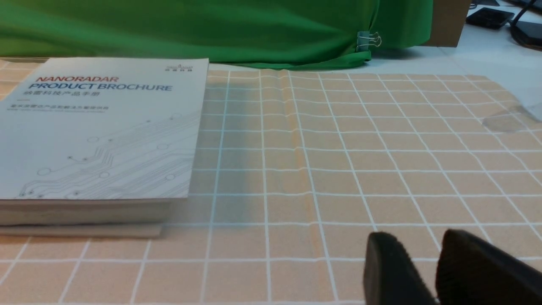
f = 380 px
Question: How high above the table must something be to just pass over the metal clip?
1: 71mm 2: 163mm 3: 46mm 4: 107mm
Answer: 3: 46mm

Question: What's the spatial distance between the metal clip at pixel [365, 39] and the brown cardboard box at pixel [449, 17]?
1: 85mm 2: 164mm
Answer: 2: 164mm

